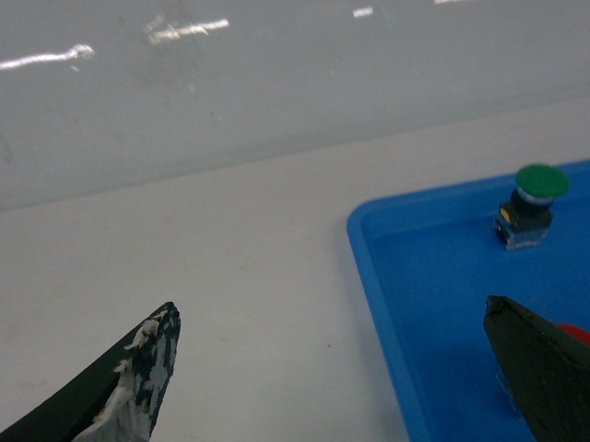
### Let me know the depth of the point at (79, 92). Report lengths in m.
0.440 metres.

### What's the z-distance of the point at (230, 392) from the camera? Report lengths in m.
0.293 metres.

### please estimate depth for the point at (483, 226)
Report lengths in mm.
364 millimetres.

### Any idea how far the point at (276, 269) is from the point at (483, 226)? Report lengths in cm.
20.7 centimetres.

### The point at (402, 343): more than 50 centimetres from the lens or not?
No.

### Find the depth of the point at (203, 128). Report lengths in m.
0.482 metres.

